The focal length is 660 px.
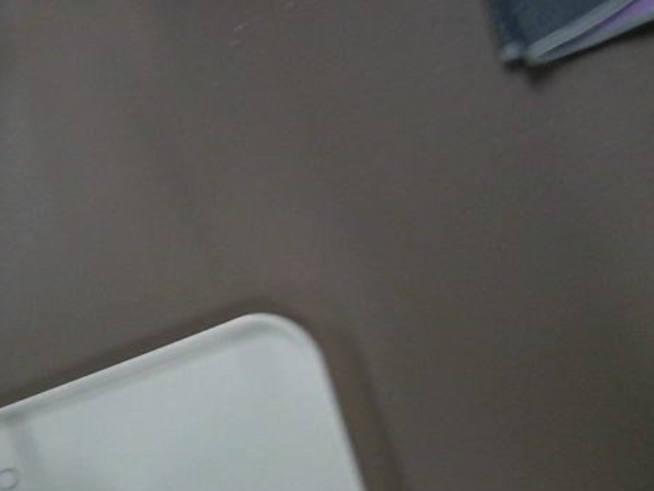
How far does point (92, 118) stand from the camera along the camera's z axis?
1.222ft

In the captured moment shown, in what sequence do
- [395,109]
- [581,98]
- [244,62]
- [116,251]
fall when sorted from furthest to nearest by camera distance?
[116,251] → [244,62] → [395,109] → [581,98]

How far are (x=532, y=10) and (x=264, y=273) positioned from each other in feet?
0.564

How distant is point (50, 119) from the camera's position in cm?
38.3

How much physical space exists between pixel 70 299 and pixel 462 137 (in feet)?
0.774

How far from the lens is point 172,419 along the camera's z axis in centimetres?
35.3

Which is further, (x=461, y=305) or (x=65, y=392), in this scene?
(x=65, y=392)

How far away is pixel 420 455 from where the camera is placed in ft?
1.008

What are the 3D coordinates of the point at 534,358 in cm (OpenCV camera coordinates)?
(9.0, 4.9, 29.0)

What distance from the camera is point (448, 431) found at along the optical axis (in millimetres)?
303

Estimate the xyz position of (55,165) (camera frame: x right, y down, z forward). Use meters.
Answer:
(-0.158, -0.046, 0.382)

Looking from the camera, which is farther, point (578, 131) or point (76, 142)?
point (76, 142)

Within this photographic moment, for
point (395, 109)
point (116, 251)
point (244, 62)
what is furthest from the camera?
point (116, 251)

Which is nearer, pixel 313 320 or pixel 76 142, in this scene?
pixel 313 320

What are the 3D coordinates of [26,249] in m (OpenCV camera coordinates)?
(-0.178, 0.002, 0.390)

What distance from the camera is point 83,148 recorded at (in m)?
0.375

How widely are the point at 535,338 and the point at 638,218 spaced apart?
0.214ft

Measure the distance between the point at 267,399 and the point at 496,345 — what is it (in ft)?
0.383

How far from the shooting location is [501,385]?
0.295 meters

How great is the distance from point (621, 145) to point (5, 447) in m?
0.375

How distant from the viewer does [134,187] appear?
14.28 inches

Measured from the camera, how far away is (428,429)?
12.04 inches

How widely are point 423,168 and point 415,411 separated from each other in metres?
0.112
